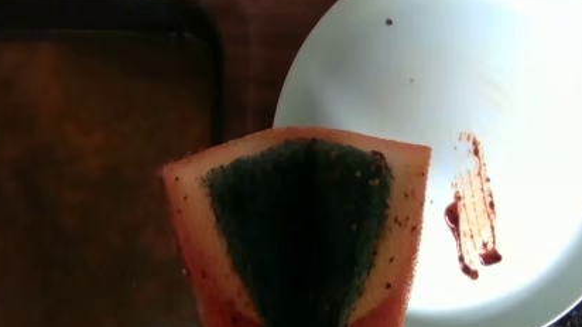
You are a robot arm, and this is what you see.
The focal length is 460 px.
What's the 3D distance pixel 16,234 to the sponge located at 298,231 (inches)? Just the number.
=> 8.0
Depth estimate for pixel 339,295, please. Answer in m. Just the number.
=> 0.078
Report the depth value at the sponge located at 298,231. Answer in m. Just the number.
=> 0.079
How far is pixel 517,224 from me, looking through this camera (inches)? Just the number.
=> 9.0
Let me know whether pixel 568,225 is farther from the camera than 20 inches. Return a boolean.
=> false
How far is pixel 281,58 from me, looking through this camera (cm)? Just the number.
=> 23.8
